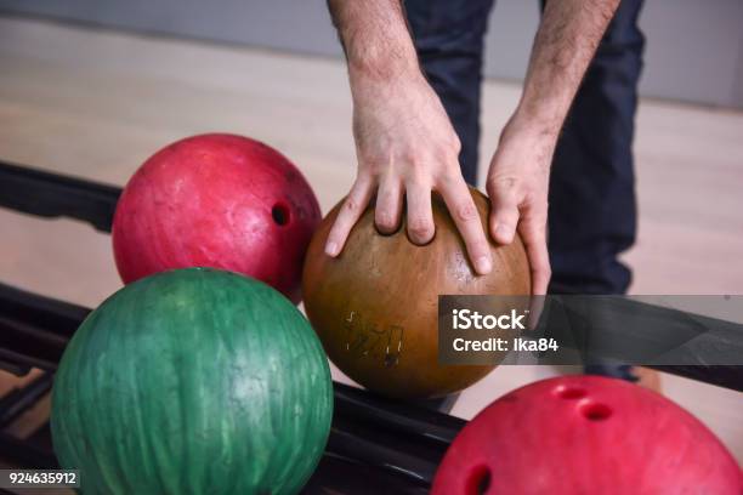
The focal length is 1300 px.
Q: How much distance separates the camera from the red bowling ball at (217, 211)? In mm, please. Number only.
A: 1347
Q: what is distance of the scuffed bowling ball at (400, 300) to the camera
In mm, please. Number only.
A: 1218
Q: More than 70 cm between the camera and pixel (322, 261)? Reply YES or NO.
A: YES
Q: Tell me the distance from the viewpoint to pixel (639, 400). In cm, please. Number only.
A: 106.0
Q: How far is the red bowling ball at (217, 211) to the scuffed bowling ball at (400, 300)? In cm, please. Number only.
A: 24.3
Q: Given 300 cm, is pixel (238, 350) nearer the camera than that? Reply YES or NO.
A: YES
